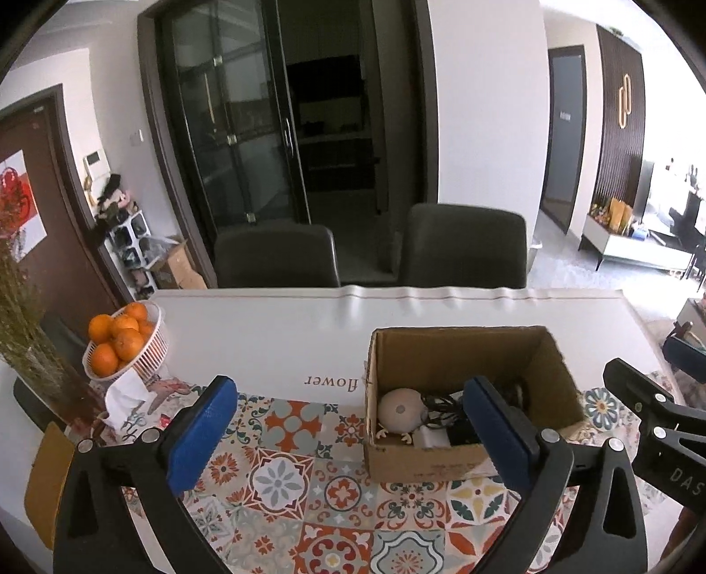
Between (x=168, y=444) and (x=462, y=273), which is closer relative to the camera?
(x=168, y=444)

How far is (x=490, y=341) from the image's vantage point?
0.312 metres

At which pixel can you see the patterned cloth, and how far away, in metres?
(282, 484), 0.302 metres

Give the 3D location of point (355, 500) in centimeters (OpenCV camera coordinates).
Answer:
(0.4, 27.8, 28.1)

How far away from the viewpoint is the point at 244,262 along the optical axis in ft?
2.356

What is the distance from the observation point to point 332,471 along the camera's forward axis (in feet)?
1.043

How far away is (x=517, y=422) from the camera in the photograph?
7.1 centimetres

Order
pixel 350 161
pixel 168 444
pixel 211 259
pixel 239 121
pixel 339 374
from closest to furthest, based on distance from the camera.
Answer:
pixel 168 444
pixel 339 374
pixel 239 121
pixel 211 259
pixel 350 161

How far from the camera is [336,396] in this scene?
419 millimetres

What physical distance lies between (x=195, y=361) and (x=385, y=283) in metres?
1.437

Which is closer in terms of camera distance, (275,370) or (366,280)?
(275,370)

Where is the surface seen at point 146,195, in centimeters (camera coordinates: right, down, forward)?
(-138.4, -63.7, 139.1)

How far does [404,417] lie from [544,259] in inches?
90.48

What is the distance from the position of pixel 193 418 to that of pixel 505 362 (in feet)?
1.239

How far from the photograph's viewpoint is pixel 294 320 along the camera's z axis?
0.572 metres

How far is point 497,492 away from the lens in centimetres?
25.6

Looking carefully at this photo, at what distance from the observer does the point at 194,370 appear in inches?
18.71

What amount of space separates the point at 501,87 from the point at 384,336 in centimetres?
131.1
